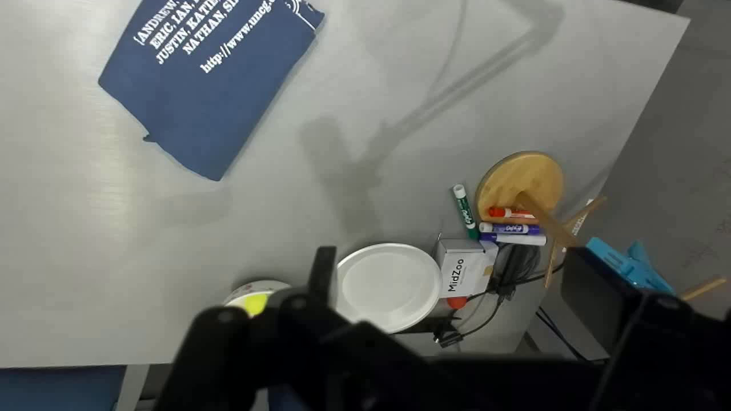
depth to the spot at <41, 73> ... 20.3 in
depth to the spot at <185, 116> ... 21.0 in
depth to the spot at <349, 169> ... 25.9 in
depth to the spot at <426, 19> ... 22.4 in
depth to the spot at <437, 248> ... 30.2 in
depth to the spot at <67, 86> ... 20.8 in
